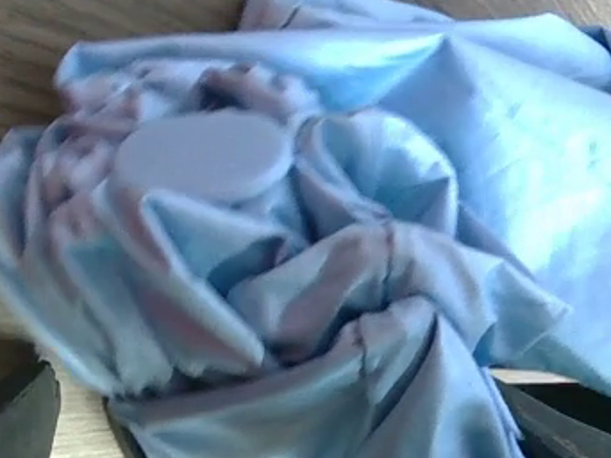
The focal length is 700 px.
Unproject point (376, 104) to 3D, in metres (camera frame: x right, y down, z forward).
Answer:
(0.013, -0.023, 0.135)

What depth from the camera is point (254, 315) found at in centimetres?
10.0

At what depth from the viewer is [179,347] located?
10.1 cm

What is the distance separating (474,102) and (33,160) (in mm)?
78

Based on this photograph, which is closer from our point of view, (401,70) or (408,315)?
(408,315)

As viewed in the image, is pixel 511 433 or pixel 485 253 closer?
pixel 511 433

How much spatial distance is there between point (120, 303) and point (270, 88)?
0.042m

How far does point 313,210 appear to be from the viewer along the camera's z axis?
0.359 ft

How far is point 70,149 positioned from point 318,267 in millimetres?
42

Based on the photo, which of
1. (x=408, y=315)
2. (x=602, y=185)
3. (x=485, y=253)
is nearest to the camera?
(x=408, y=315)

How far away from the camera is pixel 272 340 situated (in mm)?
100

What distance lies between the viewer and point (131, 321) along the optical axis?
10.2 cm

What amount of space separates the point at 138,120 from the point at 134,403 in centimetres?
4.4

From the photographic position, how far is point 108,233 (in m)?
0.098

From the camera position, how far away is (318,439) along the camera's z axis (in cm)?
10.1

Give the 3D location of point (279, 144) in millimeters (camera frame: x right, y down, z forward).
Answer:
(-4, -13, 107)

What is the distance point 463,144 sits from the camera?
0.132 metres

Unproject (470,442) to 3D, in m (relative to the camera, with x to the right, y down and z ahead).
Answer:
(0.023, 0.029, 0.095)

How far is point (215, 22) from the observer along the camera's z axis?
0.456 feet

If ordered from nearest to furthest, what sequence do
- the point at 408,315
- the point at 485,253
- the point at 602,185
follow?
1. the point at 408,315
2. the point at 485,253
3. the point at 602,185

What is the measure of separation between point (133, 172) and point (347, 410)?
0.150 feet

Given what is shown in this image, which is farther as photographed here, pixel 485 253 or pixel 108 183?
pixel 485 253

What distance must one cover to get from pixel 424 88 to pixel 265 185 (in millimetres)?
46
